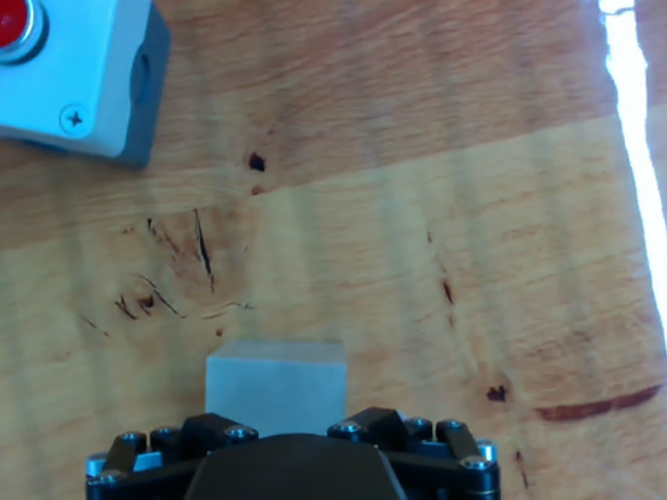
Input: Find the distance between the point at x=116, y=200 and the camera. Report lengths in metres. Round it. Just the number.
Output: 0.32
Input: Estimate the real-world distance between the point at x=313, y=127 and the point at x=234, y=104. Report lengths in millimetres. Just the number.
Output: 42
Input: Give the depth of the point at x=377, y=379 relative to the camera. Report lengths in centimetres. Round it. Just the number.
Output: 32
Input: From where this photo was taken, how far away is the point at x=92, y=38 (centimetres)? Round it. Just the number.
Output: 23
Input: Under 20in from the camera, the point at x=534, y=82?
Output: Yes.
